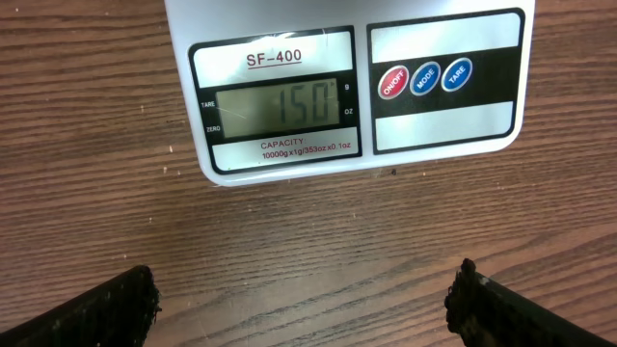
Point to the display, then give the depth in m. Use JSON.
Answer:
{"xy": [278, 104], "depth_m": 0.135}

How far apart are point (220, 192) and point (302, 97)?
0.064 meters

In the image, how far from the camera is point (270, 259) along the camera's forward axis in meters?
0.167

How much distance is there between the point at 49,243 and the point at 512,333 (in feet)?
0.651

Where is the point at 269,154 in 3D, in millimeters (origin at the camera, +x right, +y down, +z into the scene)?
(-18, -9, 141)

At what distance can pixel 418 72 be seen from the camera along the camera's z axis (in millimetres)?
135

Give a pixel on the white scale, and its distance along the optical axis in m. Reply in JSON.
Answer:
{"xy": [348, 87], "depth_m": 0.135}

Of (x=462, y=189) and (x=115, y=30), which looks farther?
(x=462, y=189)

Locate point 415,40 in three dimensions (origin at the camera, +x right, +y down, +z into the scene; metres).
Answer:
(0.044, -0.056, 0.131)

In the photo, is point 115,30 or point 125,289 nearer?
point 125,289

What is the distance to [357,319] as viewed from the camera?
17.8cm

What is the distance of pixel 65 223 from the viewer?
156 millimetres

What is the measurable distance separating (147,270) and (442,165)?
14.2 centimetres

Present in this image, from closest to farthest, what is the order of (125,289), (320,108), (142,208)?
1. (125,289)
2. (320,108)
3. (142,208)

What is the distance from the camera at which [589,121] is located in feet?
0.541

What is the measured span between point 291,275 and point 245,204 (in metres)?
0.046

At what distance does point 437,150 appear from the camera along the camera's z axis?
0.147m

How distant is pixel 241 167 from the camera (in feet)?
0.464

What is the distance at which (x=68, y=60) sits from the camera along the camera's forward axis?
0.143 m
